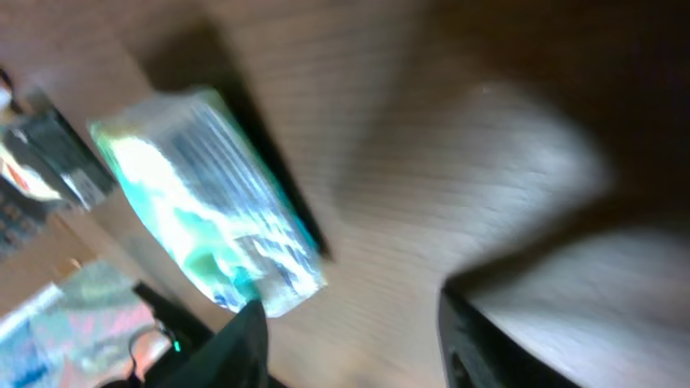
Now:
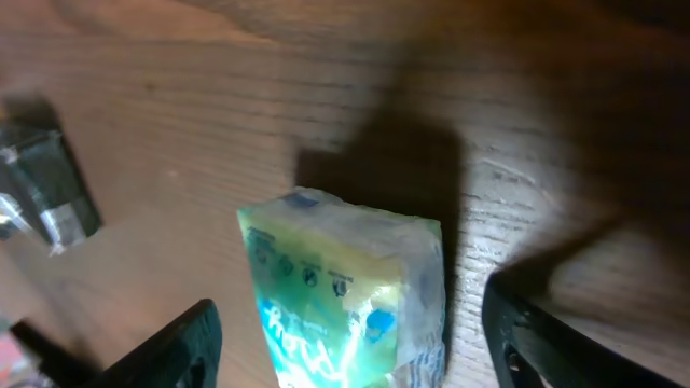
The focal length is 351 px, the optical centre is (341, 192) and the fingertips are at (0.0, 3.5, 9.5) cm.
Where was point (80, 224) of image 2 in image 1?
[95, 184]
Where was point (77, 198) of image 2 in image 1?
[87, 164]
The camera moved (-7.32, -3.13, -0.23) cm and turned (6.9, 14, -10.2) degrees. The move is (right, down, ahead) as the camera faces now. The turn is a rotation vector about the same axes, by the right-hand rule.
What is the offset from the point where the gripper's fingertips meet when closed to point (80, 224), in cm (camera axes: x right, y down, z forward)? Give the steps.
Match in image 1: (95, 184)
Lens distortion: small
Corrected for the turn = (95, 184) rotated by (-6.9, -14, 10.2) degrees = (-58, 167)
Disparity in x = -58 - 80 = -138 px
Pixels from centre = -58 - 341 = -399 px
Depth = (focal length · move right - pixels from centre · move ahead) / disparity = (351 · (-7.32) - (-399) · (-0.23)) / (-138) = (-2569.32 - 91.77) / (-138) = -2661.09 / (-138) = 19.3 cm
Right of the camera ≈ -14.6 cm
Down from the camera ≈ 1.8 cm
From the fingertips = (right, down, depth) - fingertips = (-14.6, 1.8, 19.3) - (0.0, 3.5, 9.5) = (-14.6, -1.7, 9.8) cm
Between the fingers? no
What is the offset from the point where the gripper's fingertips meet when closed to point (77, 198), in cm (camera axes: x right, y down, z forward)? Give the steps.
Match in image 1: (87, 164)
Lens distortion: small
Corrected for the turn = (87, 164) rotated by (-6.9, -14, 10.2) degrees = (-62, 141)
Disparity in x = -62 - 77 = -139 px
Pixels from centre = -62 - 341 = -403 px
Depth = (focal length · move right - pixels from centre · move ahead) / disparity = (351 · (-7.32) - (-403) · (-0.23)) / (-139) = (-2569.32 - 92.69) / (-139) = -2662.01 / (-139) = 19.2 cm
Right of the camera ≈ -14.7 cm
Down from the camera ≈ 0.3 cm
From the fingertips = (right, down, depth) - fingertips = (-14.7, 0.3, 19.2) - (0.0, 3.5, 9.5) = (-14.7, -3.2, 9.7) cm
Between the fingers? no
